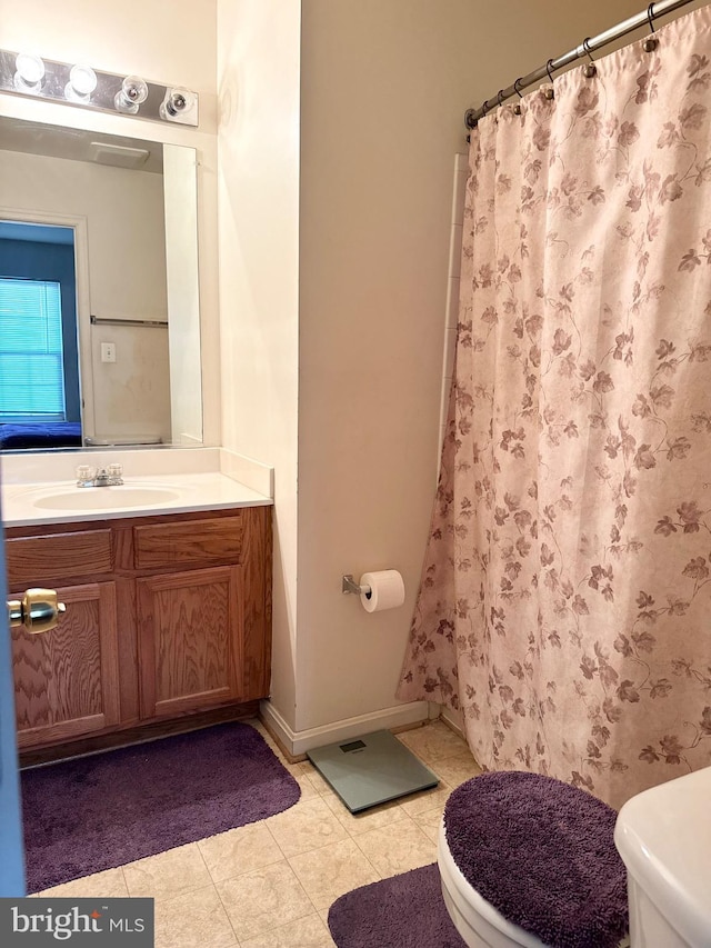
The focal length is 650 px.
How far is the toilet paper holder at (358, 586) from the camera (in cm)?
204.1
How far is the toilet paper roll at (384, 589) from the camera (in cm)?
201.6
